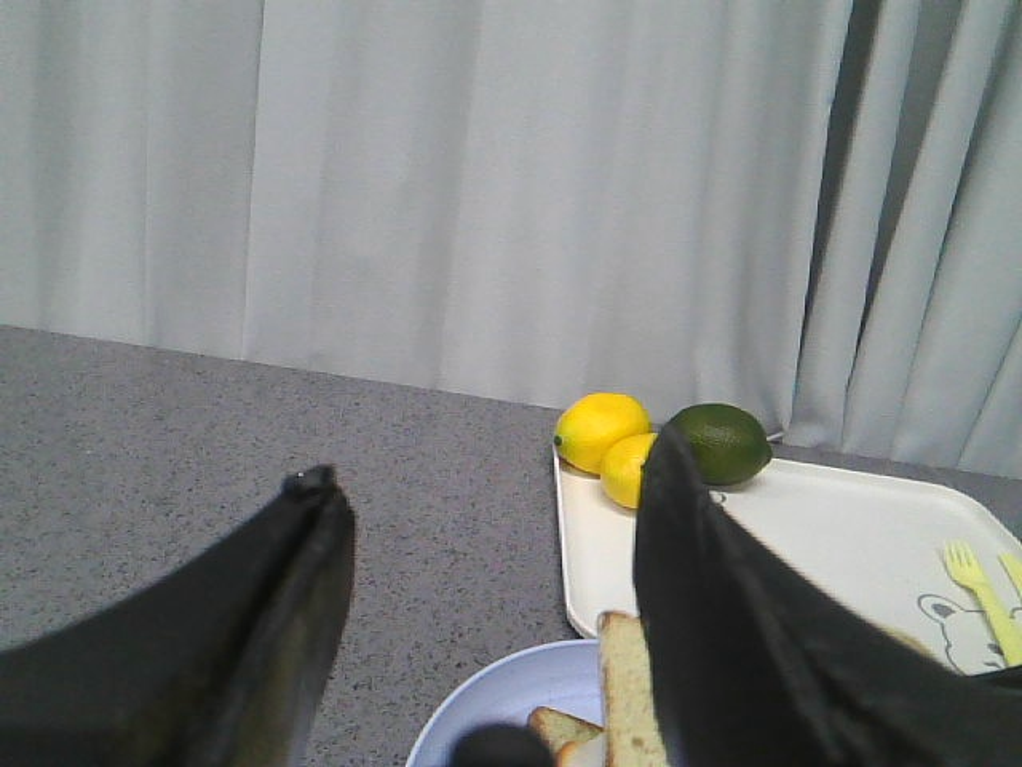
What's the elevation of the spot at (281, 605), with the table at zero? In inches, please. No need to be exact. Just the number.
10
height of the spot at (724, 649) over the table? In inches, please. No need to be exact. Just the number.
10
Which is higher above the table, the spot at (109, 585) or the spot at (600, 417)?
spot at (600, 417)
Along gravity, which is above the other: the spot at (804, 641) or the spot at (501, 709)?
spot at (804, 641)
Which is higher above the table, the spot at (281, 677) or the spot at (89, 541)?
spot at (281, 677)
